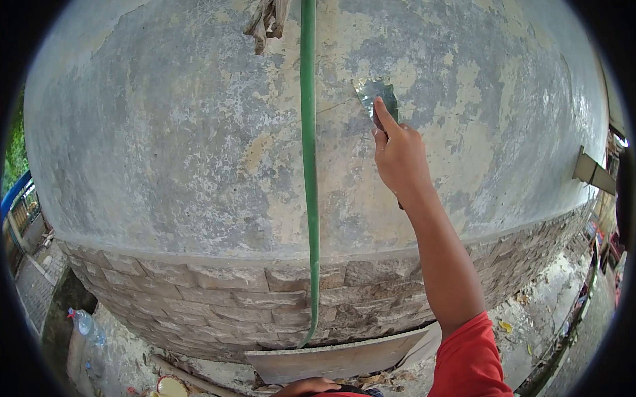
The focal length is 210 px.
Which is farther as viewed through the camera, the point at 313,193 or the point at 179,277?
the point at 179,277

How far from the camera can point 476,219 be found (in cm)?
47.5

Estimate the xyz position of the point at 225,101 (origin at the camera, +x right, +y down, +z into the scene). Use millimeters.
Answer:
(-139, -147, 265)

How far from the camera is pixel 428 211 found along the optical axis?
0.732ft

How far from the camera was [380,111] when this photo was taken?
26.1 cm

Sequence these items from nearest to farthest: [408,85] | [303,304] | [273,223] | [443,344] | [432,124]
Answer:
[443,344], [408,85], [432,124], [273,223], [303,304]

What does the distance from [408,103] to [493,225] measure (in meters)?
0.557

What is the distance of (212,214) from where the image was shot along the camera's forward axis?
1.212 ft

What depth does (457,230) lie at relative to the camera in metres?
0.484

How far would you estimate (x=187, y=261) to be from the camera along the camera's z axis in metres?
0.418

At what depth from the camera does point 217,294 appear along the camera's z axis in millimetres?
479

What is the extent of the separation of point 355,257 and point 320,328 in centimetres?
37.8

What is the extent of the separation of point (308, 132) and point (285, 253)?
0.286 meters

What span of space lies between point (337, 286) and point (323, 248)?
13.7 centimetres

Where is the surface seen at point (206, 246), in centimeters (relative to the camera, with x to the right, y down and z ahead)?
(-25.5, 11.0, 41.3)

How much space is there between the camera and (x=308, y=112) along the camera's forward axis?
24.8 cm

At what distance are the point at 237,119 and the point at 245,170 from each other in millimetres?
88

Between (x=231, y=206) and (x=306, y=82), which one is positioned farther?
(x=231, y=206)

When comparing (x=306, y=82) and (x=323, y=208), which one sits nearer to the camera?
(x=306, y=82)

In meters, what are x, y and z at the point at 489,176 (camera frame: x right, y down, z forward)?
(0.451, -0.058, 0.399)

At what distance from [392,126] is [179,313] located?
858mm

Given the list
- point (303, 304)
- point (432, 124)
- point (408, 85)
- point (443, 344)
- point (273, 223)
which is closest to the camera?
point (443, 344)

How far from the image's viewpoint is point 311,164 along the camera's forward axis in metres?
0.287
